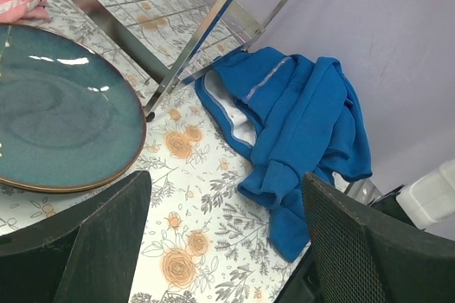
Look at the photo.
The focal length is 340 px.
Relative to the hand, does the teal plate at <52, 120> fall on the left or right?
Answer: left
Let me know the depth of the teal plate at <52, 120>. Give it in meters.
Answer: 0.36
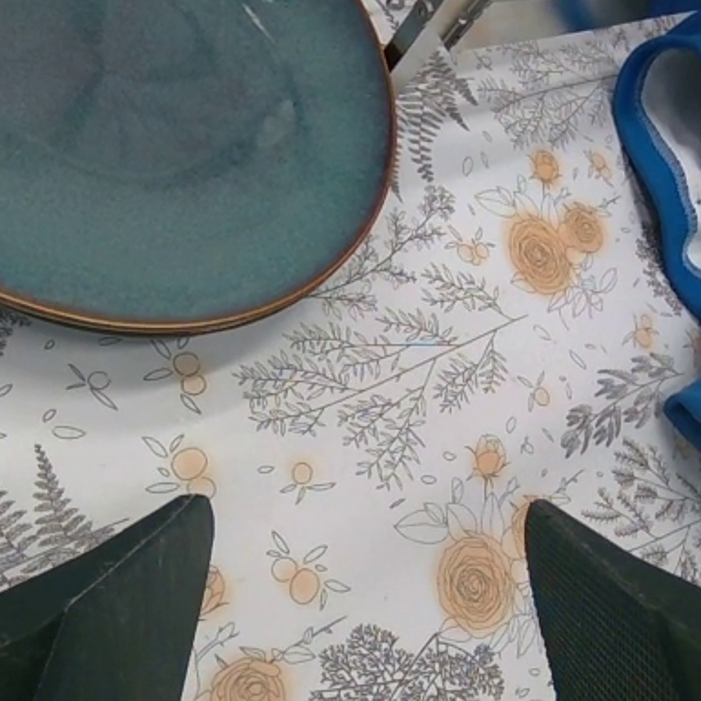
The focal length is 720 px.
Relative to the hand, does the teal plate at <152, 159> fall on the left or right?
Answer: left
Let me know the depth of the teal plate at <152, 159>. Give it in meters.
Answer: 0.25
